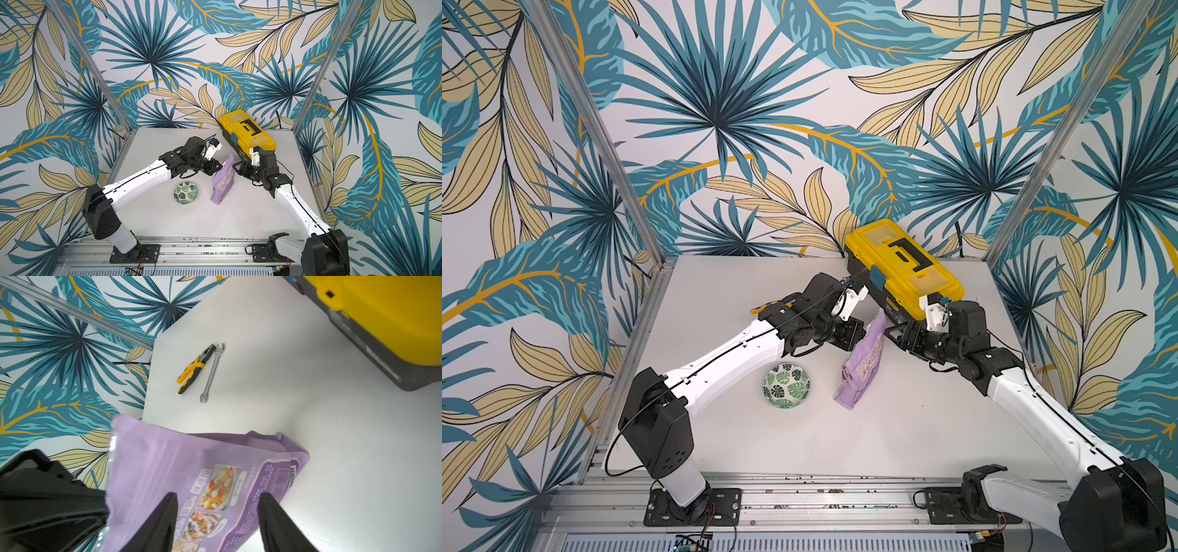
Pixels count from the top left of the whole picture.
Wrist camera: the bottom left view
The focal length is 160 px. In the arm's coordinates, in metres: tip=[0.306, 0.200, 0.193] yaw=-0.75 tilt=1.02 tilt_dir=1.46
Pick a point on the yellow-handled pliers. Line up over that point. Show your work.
Yellow-handled pliers: at (194, 368)
Where the gripper would land: (307, 478)
Offset right in the picture ≈ -0.242 m
Offset up in the picture ≈ 0.256 m
Picture right, in the arm's axes = (cos(yaw), sin(yaw)) = (cos(-0.75), sin(-0.75)) = (0.732, -0.682)
Picture up, in the arm's axes = (-sin(yaw), cos(yaw)) = (0.682, 0.732)
Move = offset right × picture right + offset up × picture up = -0.242 × (0.732, -0.682) + 0.256 × (0.682, 0.732) = (-0.003, 0.352) m
Goal = tip + move = (0.306, 0.200) + (-0.003, 0.352) = (0.303, 0.552) m
Length of the move = √((-0.003)² + 0.352²) = 0.352 m
Lined up to begin with (within 0.02 m)? 0.352 ≥ 0.02, so no
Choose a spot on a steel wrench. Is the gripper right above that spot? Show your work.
Steel wrench: at (213, 371)
Where the gripper would land: (307, 478)
Offset right in the picture ≈ -0.184 m
Offset up in the picture ≈ 0.229 m
Picture right, in the arm's axes = (cos(yaw), sin(yaw)) = (cos(-0.75), sin(-0.75)) = (0.732, -0.682)
Picture up, in the arm's axes = (-sin(yaw), cos(yaw)) = (0.682, 0.732)
Move = offset right × picture right + offset up × picture up = -0.184 × (0.732, -0.682) + 0.229 × (0.682, 0.732) = (0.021, 0.293) m
Goal = tip + move = (0.306, 0.200) + (0.021, 0.293) = (0.327, 0.493) m
Length of the move = √(0.021² + 0.293²) = 0.294 m
Lined up (within 0.02 m)? 0.294 ≥ 0.02, so no
